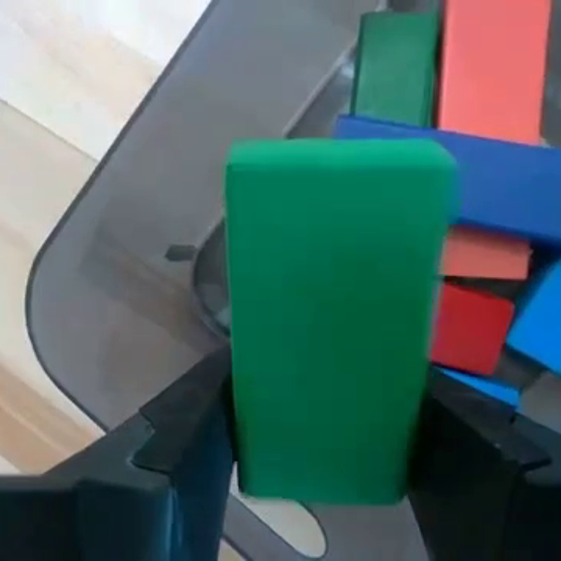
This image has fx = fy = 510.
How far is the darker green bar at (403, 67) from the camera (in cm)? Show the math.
True size ≈ 2.5 cm
Edge pixels: (356, 63), (437, 70)
Size in pixels = √((437 - 356)² + (70 - 63)²) = 81 px
Depth = focal length × true size / size in pixels = 510 × 2.5 / 81 = 15.7 cm
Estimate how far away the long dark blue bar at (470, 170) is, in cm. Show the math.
True size ≈ 2.4 cm
Edge pixels: (462, 223), (476, 138)
Size in pixels = √((476 - 462)² + (223 - 138)²) = 86 px
Depth = focal length × true size / size in pixels = 510 × 2.4 / 86 = 14.2 cm
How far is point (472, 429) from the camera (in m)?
0.071
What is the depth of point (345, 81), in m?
0.176
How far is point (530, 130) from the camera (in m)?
0.148
